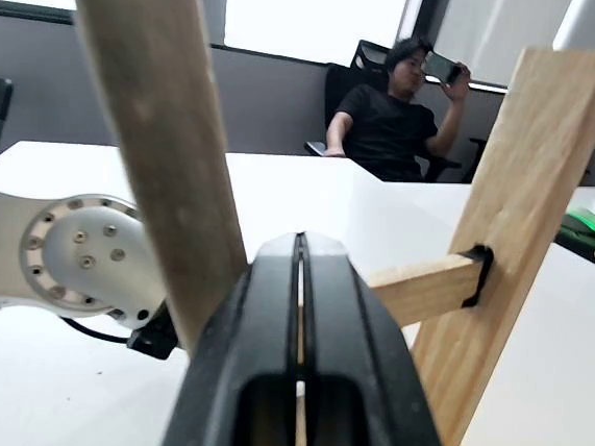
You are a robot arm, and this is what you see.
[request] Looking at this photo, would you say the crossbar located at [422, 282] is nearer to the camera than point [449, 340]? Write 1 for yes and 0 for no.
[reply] 1
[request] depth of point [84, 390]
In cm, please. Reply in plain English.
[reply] Point [84, 390] appears at a camera distance of 19.8 cm.
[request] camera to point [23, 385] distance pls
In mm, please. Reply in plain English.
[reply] From where the picture was taken, point [23, 385] is about 194 mm away.
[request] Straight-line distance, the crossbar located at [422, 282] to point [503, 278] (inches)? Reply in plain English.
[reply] Measured point to point, the crossbar located at [422, 282] and point [503, 278] are 1.6 in apart.
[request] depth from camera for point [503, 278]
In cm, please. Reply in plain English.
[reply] Relative to the camera, point [503, 278] sits at a depth of 13.1 cm.
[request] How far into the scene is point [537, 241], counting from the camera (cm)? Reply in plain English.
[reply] The z-distance from the camera to point [537, 241] is 12.4 cm.
